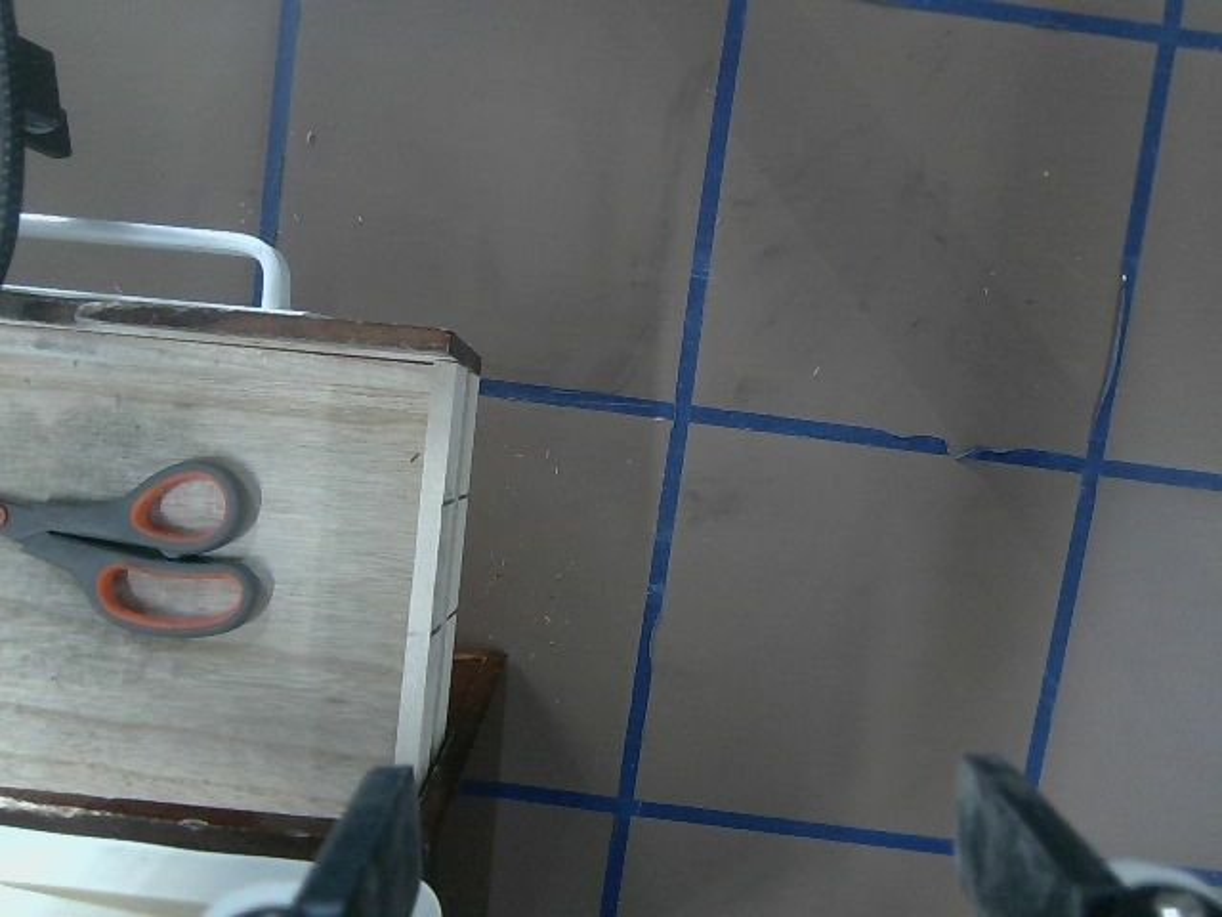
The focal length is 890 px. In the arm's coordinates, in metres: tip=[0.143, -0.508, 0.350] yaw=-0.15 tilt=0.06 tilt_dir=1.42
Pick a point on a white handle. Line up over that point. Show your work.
White handle: at (125, 230)
Where the gripper would land: (641, 534)
Gap right in the picture ≈ -0.210 m
Gap up in the picture ≈ 0.148 m
Picture right, in the arm's axes = (cos(yaw), sin(yaw)) = (cos(-0.15), sin(-0.15)) = (0.989, -0.149)
Picture up, in the arm's axes = (-sin(yaw), cos(yaw)) = (0.149, 0.989)
Move = gap right × picture right + gap up × picture up = -0.210 × (0.989, -0.149) + 0.148 × (0.149, 0.989) = (-0.186, 0.178) m
Goal = tip + move = (0.143, -0.508) + (-0.186, 0.178) = (-0.043, -0.330) m
Distance to move = √((-0.186)² + 0.178²) = 0.257 m
Already lined up (within 0.02 m)? 0.257 ≥ 0.02, so no
